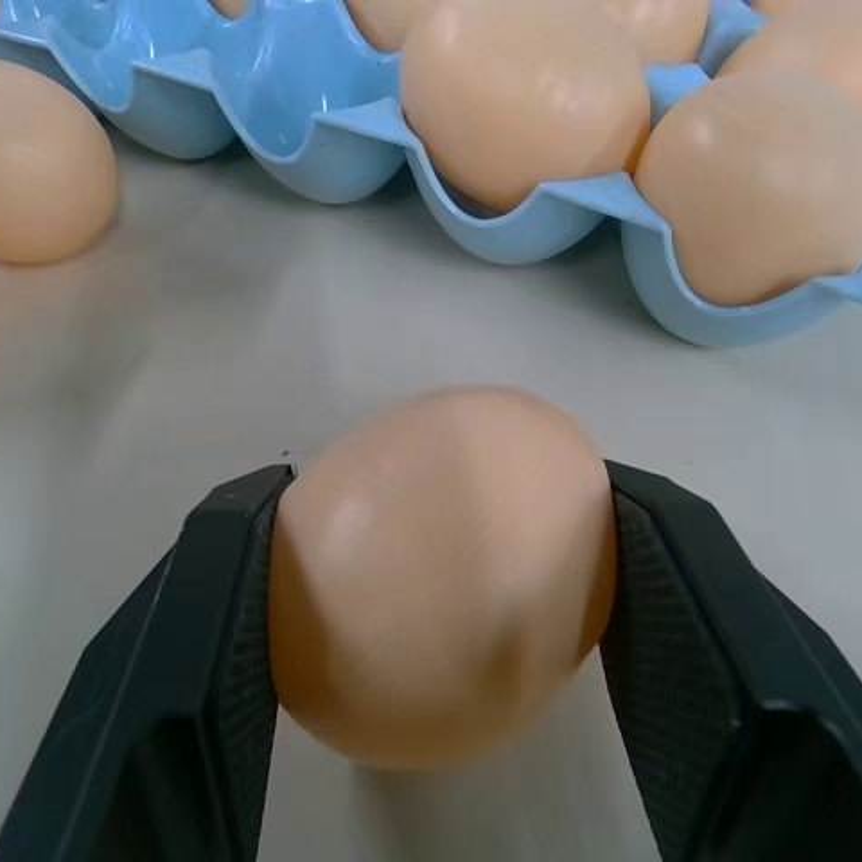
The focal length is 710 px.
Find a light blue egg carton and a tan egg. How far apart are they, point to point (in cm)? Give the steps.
Light blue egg carton: pixel (288, 79), depth ≈ 18.4 cm
Tan egg: pixel (444, 555), depth ≈ 7.5 cm
Gap across the image ≈ 11.0 cm
Depth gap = 18.4 - 7.5 = 10.9 cm
Straight-line distance = √(gap across the image² + depth gap²) = √(11.0² + 10.9²) = 15.5 cm
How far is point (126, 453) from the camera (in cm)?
13.3
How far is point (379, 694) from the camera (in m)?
0.075
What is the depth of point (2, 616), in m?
0.111
